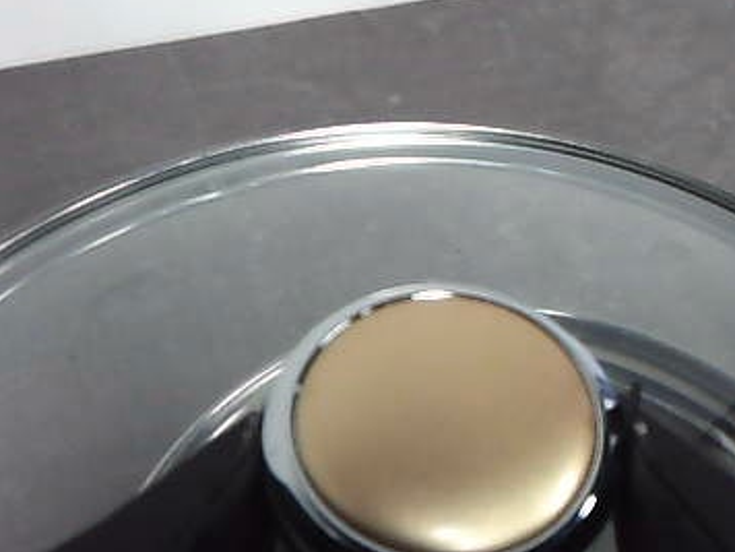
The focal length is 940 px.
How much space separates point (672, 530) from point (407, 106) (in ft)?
1.992

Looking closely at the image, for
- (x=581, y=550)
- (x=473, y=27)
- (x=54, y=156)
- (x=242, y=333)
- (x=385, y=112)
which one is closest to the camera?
(x=581, y=550)

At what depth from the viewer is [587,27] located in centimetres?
77.7

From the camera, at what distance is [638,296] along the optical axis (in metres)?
0.203

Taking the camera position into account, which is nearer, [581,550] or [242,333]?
[581,550]

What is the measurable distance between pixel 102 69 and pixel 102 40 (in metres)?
0.024

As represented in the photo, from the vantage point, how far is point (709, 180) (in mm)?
628

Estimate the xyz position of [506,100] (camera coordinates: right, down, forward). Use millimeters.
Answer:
(105, -132, 694)

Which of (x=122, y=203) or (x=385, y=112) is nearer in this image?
(x=122, y=203)

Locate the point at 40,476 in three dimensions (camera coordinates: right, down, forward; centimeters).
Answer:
(-5.8, 3.6, 17.6)

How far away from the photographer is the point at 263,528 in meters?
0.115

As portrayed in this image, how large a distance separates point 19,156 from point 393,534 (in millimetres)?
587

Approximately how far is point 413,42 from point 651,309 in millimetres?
585

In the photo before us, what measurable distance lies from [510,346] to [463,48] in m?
0.666

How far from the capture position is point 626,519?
0.365ft

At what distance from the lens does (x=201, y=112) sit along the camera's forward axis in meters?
0.672

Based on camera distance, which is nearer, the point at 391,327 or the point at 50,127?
the point at 391,327

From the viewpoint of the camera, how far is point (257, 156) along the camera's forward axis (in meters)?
0.221

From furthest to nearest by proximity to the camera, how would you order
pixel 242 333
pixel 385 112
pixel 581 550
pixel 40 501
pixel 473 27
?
1. pixel 473 27
2. pixel 385 112
3. pixel 242 333
4. pixel 40 501
5. pixel 581 550

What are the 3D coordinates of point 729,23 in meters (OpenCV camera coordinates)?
(0.315, -0.220, 0.790)

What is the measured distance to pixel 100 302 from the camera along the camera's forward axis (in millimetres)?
197

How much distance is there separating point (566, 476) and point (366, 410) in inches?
0.93

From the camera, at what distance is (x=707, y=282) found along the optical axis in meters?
0.202
